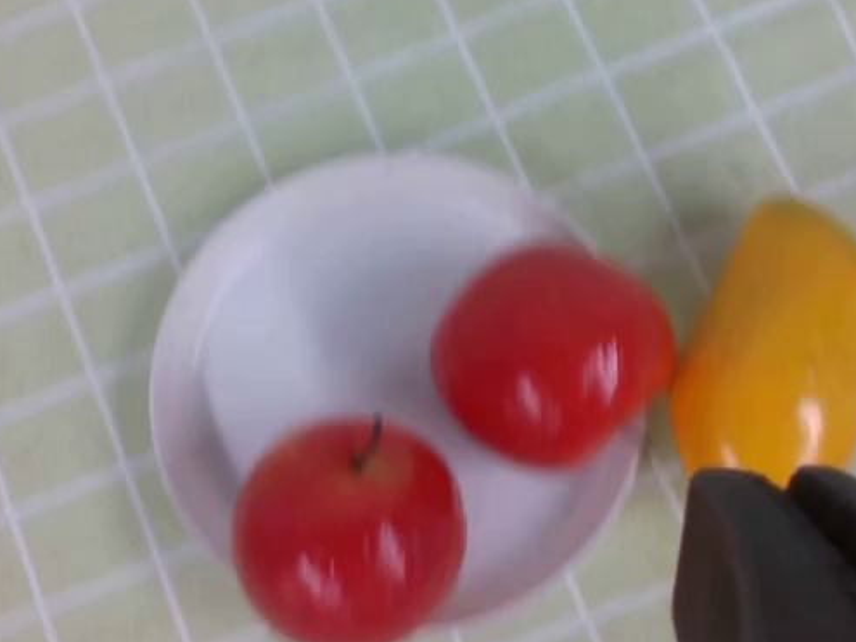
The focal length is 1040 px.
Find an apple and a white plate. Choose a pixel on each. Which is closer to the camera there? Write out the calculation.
Apple: at (350, 532), depth ≈ 32.4 cm
White plate: at (300, 319), depth ≈ 41.7 cm
Depths: 32.4 < 41.7
Closer to the camera: apple
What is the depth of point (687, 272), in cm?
41.0
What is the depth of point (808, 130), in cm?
41.5
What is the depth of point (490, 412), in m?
0.34
